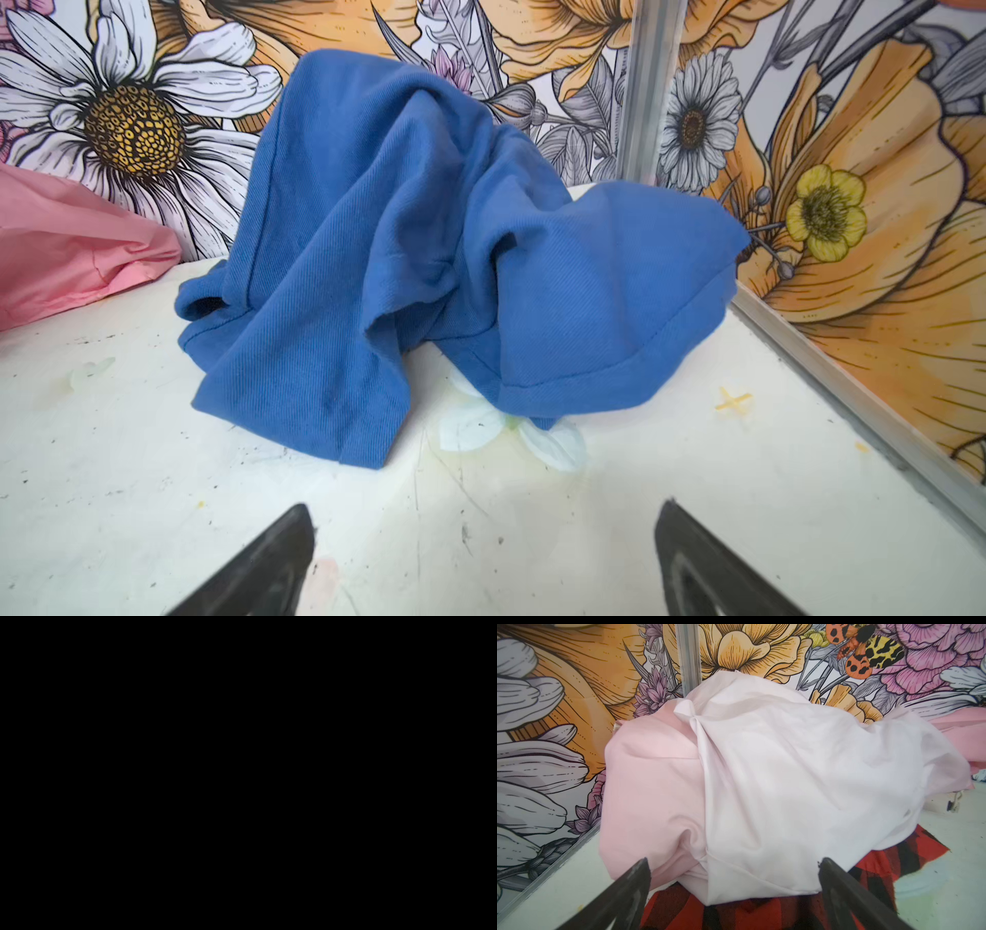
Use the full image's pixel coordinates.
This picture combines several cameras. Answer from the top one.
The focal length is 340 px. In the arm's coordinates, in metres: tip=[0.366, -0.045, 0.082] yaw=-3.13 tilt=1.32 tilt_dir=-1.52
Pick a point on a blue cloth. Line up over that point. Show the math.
Blue cloth: at (426, 255)
Spot straight below the gripper: (506, 602)
Error right in the image ≈ -0.033 m
Error up in the image ≈ 0.144 m
Image right, in the arm's axes = (cos(yaw), sin(yaw)) = (cos(-3.13), sin(-3.13)) = (-1.000, -0.012)
Image up, in the arm's axes = (-sin(yaw), cos(yaw)) = (0.012, -1.000)
Move = error right * image right + error up * image up = -0.033 * (-1.000, -0.012) + 0.144 * (0.012, -1.000) = (0.035, -0.144) m
Goal = tip + move = (0.366, -0.045) + (0.035, -0.144) = (0.401, -0.189) m
Distance to move = sqrt(0.035^2 + (-0.144)^2) = 0.148 m
Already lined up (within 0.02 m)? 0.148 >= 0.02, so no
